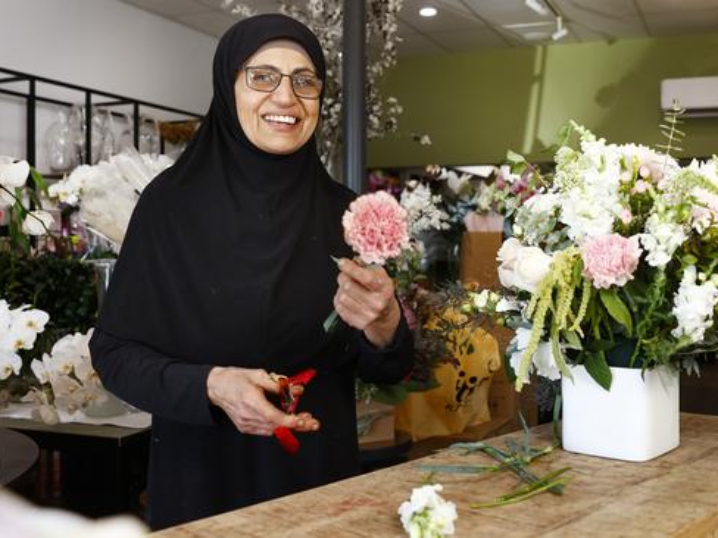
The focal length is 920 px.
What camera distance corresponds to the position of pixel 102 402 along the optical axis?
7.74 ft

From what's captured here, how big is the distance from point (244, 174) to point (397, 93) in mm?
7502

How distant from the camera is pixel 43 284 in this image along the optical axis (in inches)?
133

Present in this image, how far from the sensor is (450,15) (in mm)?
7243

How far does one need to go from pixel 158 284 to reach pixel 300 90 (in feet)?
1.39

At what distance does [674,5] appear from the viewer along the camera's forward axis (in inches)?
272

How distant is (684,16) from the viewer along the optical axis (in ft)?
23.7

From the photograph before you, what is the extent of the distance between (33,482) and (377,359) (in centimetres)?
127

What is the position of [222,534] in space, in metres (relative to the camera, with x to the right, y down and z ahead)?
(-0.15, 0.29, 1.01)

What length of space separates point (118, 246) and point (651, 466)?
1523 millimetres

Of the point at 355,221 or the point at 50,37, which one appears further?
the point at 50,37

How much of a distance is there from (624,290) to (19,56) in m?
5.18

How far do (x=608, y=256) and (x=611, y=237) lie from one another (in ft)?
0.10

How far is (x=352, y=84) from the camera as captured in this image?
3.00m

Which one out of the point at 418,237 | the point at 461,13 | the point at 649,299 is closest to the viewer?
the point at 649,299

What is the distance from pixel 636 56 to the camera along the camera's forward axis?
26.3ft

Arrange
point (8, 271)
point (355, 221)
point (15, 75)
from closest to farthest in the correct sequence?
point (355, 221), point (8, 271), point (15, 75)

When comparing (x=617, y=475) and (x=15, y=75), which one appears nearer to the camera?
(x=617, y=475)

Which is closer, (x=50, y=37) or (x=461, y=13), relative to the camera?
(x=50, y=37)

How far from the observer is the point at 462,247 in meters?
4.17

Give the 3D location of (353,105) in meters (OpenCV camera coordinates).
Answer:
(-0.02, -0.53, 3.01)

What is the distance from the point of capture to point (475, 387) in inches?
108

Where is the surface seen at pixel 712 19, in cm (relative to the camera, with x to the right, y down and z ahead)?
(277, -195, 731)
